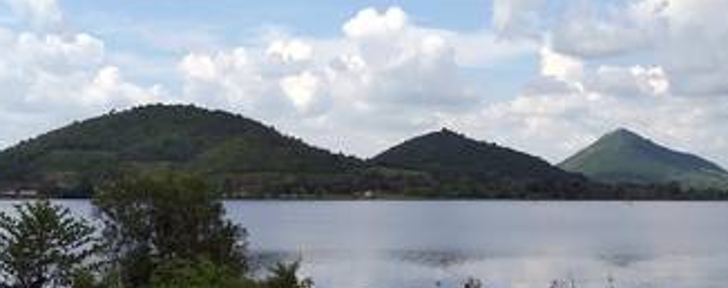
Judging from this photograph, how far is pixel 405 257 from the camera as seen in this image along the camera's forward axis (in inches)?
2414

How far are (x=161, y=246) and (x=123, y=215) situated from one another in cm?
117

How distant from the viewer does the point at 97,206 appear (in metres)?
26.6

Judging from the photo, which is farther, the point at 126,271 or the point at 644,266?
the point at 644,266

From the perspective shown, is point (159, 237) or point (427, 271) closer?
point (159, 237)

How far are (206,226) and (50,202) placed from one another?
16.7ft

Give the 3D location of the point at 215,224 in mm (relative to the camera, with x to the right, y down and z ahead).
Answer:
(-3616, 1957, 27263)

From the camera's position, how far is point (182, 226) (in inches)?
1052

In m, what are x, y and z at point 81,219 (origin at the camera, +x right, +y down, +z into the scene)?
(-5.92, 1.59, 23.30)

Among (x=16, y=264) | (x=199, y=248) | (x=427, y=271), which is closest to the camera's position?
(x=16, y=264)

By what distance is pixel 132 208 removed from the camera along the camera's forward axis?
87.1 feet

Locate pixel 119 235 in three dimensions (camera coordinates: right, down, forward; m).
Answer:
(-5.85, 2.19, 26.66)

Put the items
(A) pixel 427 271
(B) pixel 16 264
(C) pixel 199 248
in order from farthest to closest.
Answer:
(A) pixel 427 271, (C) pixel 199 248, (B) pixel 16 264

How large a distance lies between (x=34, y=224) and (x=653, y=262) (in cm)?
4352

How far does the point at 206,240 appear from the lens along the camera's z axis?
26.8 m

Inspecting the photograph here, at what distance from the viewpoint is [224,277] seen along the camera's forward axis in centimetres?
1641

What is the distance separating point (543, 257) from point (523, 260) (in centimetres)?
249

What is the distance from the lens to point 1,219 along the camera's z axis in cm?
2236

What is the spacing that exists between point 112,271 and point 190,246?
3.77 meters

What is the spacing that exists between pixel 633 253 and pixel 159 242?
46174 mm

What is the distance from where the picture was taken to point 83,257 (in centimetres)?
2307

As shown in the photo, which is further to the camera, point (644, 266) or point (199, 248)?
point (644, 266)

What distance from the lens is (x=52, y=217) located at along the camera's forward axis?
2209 cm
